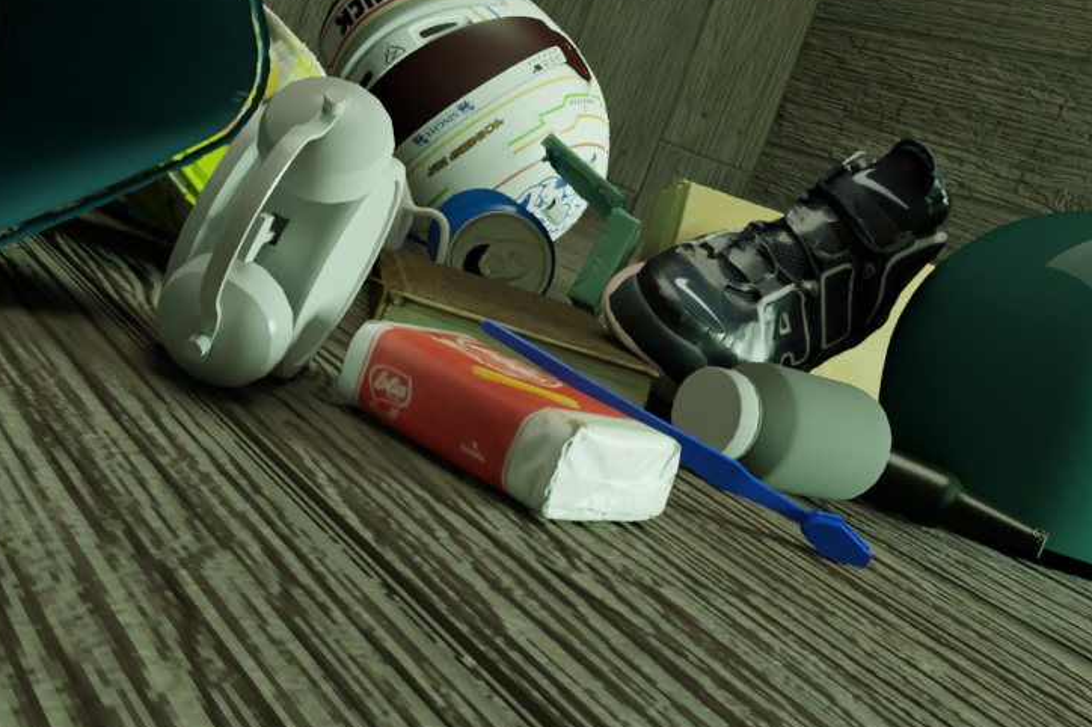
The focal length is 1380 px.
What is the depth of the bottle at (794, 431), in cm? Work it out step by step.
Opposite edges: (673, 397), (889, 459)
Actual size across the line of sight ≈ 10.8 cm
Size in pixels = √((889 - 673)² + (459 - 397)²) = 225 px
Distance = focal length · actual size / size in pixels = 1380 · 10.8 / 225 = 66.2 cm
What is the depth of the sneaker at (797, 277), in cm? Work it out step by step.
Opposite edges: (633, 353), (951, 197)
Actual size across the line of sight ≈ 19.7 cm
Size in pixels = √((951 - 633)² + (353 - 197)²) = 354 px
Distance = focal length · actual size / size in pixels = 1380 · 19.7 / 354 = 76.8 cm
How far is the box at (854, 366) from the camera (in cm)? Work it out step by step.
Opposite edges: (643, 235), (896, 326)
Actual size across the line of sight ≈ 19.5 cm
Size in pixels = √((896 - 643)² + (326 - 235)²) = 269 px
Distance = focal length · actual size / size in pixels = 1380 · 19.5 / 269 = 100.0 cm
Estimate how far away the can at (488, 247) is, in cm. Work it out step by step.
Opposite edges: (436, 207), (554, 244)
Actual size across the line of sight ≈ 8.6 cm
Size in pixels = √((554 - 436)² + (244 - 207)²) = 124 px
Distance = focal length · actual size / size in pixels = 1380 · 8.6 / 124 = 95.7 cm
